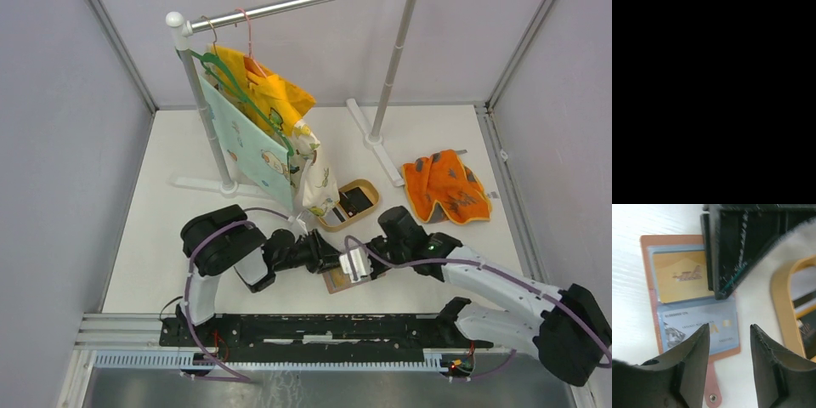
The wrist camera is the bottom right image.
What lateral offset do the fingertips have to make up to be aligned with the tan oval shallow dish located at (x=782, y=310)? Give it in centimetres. right 7.2 cm
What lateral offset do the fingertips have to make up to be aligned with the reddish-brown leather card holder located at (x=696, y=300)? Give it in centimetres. left 4.0 cm
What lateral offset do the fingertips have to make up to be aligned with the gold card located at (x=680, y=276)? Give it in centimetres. left 5.7 cm
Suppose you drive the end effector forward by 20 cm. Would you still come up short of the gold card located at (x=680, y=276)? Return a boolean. false
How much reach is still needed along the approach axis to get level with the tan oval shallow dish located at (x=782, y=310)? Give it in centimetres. 7.6 cm
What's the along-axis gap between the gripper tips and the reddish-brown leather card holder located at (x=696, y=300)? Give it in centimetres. 6.2 cm
